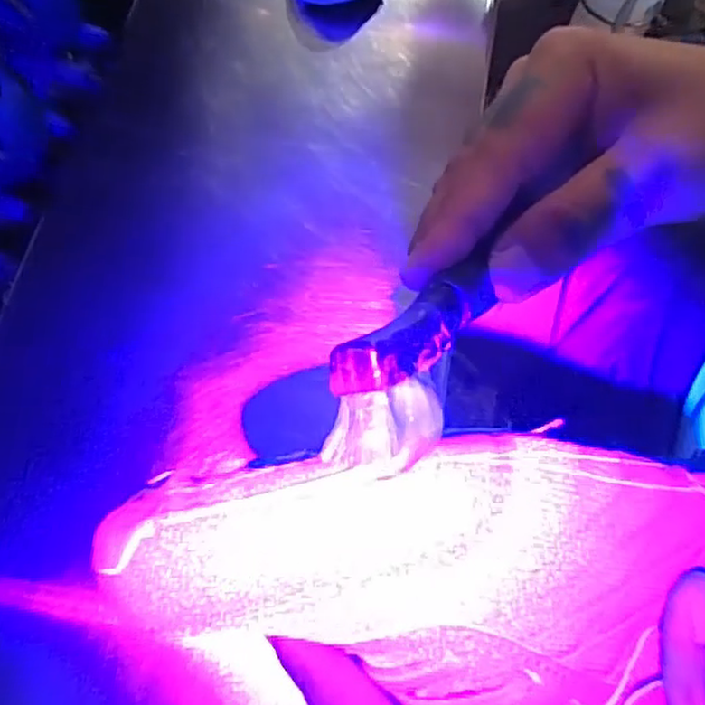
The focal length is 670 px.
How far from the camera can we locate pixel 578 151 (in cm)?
19.6

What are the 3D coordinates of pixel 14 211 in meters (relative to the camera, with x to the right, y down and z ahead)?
(-0.211, -0.094, 0.421)

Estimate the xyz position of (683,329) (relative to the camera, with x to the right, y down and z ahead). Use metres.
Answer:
(0.204, -0.019, 0.409)

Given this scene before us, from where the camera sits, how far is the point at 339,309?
0.37 meters

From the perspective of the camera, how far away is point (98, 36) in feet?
1.49

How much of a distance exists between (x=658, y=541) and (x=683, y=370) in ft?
0.84

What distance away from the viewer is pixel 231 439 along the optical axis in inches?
13.91

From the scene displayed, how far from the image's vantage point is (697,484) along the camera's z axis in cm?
20.3

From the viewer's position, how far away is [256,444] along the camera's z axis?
353mm

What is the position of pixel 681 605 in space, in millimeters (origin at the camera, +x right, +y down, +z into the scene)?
(86, 61, 187)

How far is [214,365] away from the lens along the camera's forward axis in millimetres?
367

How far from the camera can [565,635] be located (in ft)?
0.59

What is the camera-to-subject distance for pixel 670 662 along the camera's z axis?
18.4 cm
